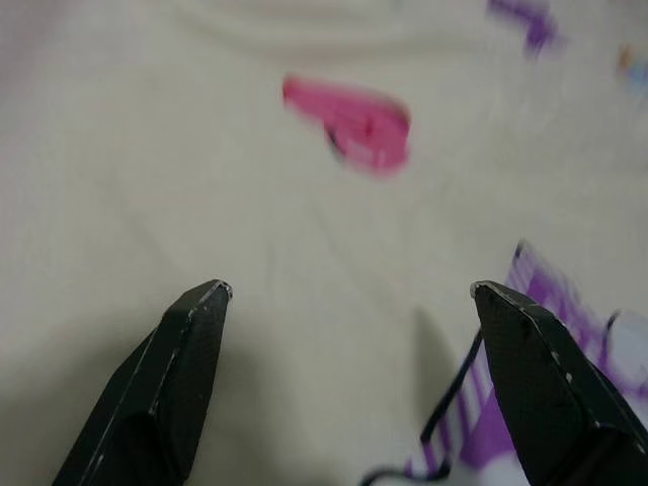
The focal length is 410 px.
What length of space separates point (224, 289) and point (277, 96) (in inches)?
5.07

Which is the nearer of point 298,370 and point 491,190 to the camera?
point 298,370

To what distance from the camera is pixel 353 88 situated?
0.728 feet

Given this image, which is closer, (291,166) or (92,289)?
(92,289)

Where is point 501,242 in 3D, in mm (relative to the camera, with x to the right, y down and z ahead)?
(76, 1, 177)

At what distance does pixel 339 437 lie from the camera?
0.391 ft

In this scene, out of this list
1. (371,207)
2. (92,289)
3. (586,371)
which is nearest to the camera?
(586,371)

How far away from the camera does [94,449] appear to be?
59mm

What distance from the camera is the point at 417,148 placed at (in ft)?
0.68

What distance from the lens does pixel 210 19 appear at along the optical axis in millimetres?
220

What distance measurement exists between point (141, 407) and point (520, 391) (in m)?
0.07

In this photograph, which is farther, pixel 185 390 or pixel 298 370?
pixel 298 370

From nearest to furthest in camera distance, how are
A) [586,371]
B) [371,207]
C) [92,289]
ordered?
[586,371] → [92,289] → [371,207]

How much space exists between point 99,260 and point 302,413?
79 millimetres

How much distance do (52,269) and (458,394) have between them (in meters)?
0.13

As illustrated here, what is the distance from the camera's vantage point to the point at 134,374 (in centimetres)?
6.9

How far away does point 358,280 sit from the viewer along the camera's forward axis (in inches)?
6.14

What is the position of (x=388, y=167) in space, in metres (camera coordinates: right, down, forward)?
(0.030, -0.034, 0.195)

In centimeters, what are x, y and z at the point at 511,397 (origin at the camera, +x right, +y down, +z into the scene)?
(3.9, 3.3, 8.6)

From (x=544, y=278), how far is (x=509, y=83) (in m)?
0.13

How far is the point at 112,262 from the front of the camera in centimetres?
13.2

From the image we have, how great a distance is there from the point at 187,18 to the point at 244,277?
0.15 m

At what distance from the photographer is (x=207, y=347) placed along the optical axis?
0.09 meters
